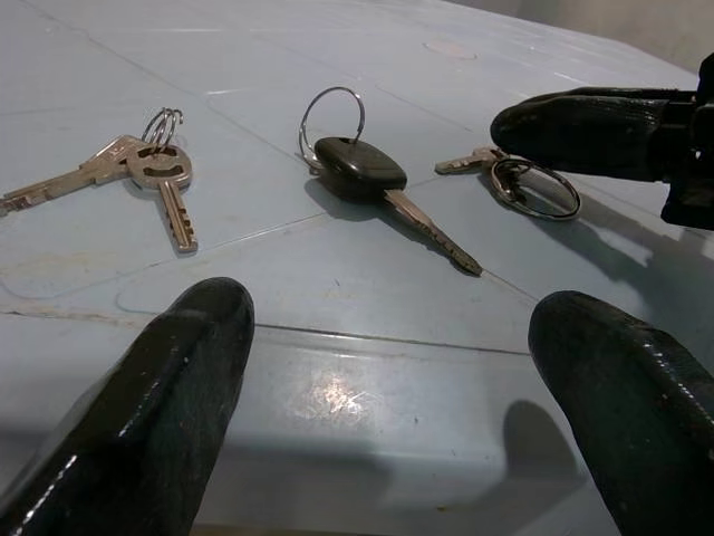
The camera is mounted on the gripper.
### The point at x=417, y=156 or the point at x=244, y=469, farther from camera? Reply in plain English.
The point at x=417, y=156, I'd say.

### Which one is more distant from the lens: the point at x=49, y=200 or the point at x=599, y=264? Reply in plain English.
The farther one is the point at x=599, y=264.

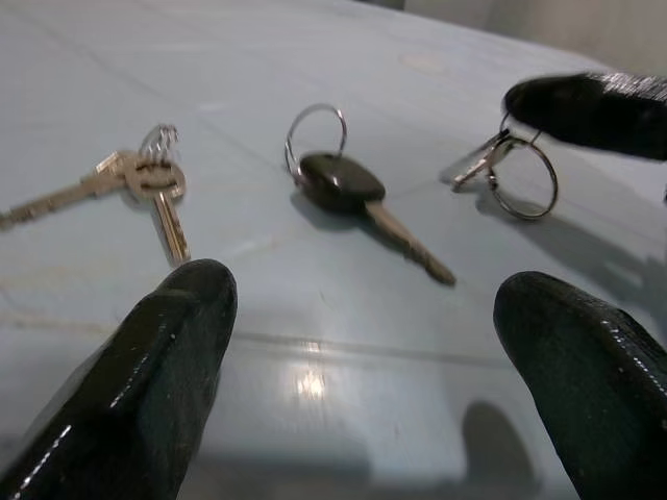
### The point at x=36, y=249 or the point at x=440, y=97, farther from camera? Reply in plain English.
The point at x=440, y=97, I'd say.

### Which one is more distant from the lens: the point at x=59, y=329 or the point at x=322, y=224? Reply in plain English.
The farther one is the point at x=322, y=224.

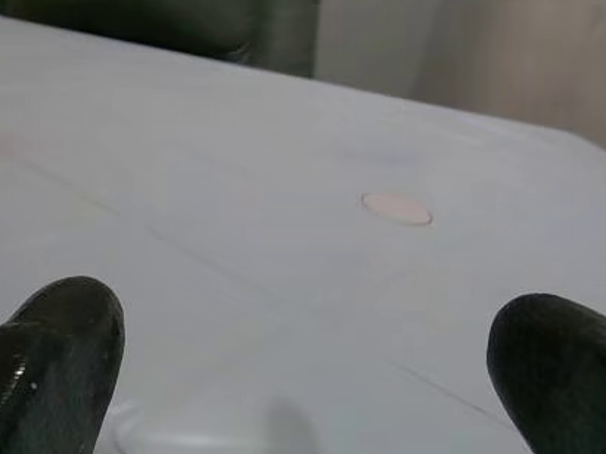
### The point at x=140, y=414 or the point at x=308, y=316, farther from camera? Reply in plain English.
The point at x=308, y=316, I'd say.

### Which one is more distant from the lens: the point at x=42, y=164 or the point at x=359, y=308? Reply in plain English.
The farther one is the point at x=42, y=164.

